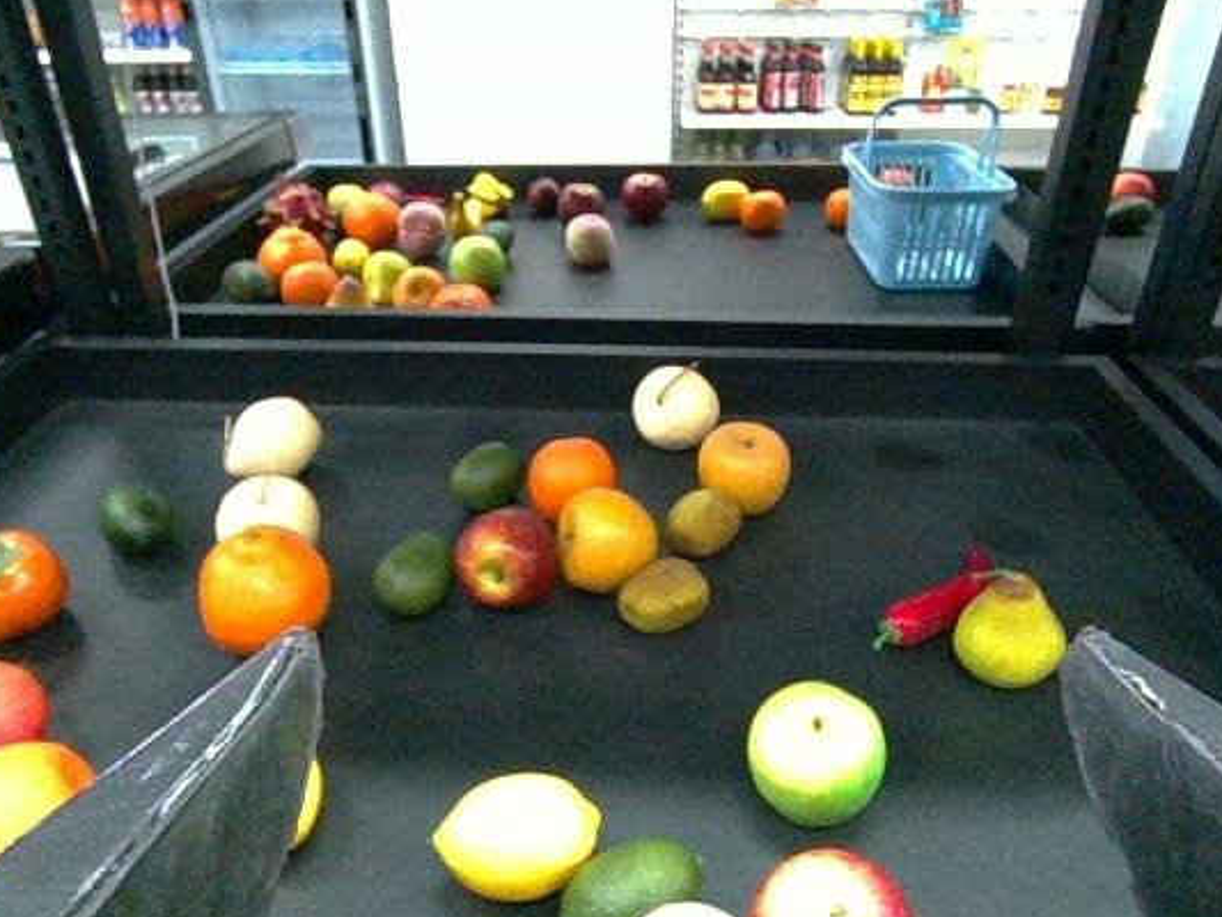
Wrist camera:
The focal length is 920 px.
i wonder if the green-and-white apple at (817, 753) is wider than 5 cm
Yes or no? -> yes
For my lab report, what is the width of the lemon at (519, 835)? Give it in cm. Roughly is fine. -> 8
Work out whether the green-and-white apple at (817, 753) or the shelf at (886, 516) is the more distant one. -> shelf
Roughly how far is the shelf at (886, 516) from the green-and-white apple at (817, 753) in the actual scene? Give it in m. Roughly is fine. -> 0.36
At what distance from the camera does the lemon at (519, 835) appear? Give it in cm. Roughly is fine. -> 50
